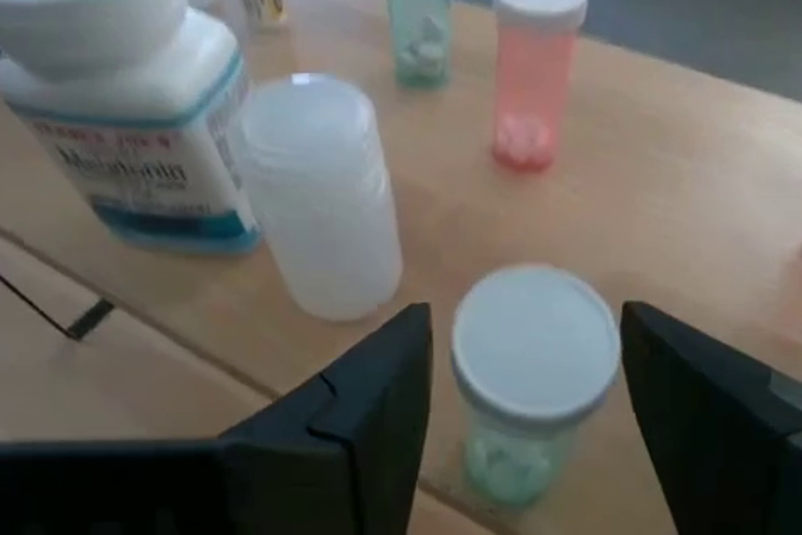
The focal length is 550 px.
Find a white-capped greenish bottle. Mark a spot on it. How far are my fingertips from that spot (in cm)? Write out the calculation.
Where the fingertips would meet: pixel (537, 324), depth ≈ 10.9 cm
White-capped greenish bottle: pixel (536, 382), depth ≈ 8.2 cm
Forward = object depth − fingertip depth = 8.2 − 10.9 = -2.7 cm
Right of the fingertips ≈ -0.3 cm
Down from the fingertips ≈ 0.4 cm
Distance = √(forward² + right² + down²) = √((-2.7)² + (-0.3)² + 0.4²) = 2.7 cm
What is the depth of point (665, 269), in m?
0.172
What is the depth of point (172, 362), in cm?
30.8
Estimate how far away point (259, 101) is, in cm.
12.0
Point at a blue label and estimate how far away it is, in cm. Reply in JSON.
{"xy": [107, 111], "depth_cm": 12.4}
